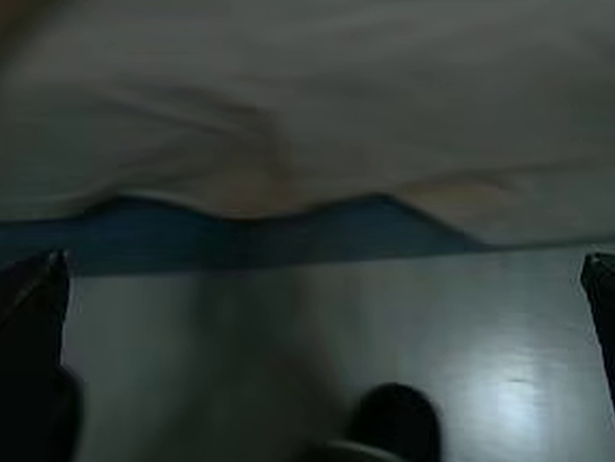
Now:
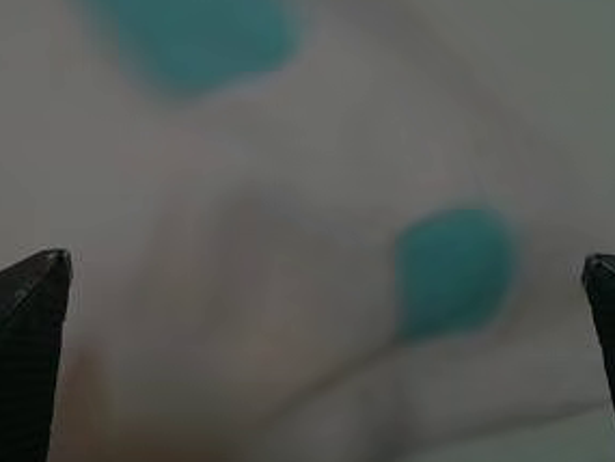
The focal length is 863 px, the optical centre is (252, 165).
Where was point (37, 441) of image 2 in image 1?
on the gripper
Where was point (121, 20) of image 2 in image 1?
out of view
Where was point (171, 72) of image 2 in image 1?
out of view
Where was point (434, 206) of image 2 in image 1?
out of view
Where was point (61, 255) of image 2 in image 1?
on the gripper
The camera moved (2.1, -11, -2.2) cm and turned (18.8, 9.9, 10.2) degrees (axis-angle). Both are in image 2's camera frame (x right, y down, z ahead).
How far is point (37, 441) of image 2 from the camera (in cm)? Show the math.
Match in image 1: it moves with the camera, so can't triangulate
Depth by eye ≈ 9.7 cm
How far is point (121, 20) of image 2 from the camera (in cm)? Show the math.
Match in image 1: out of view, so can't triangulate
Depth by eye ≈ 19.9 cm
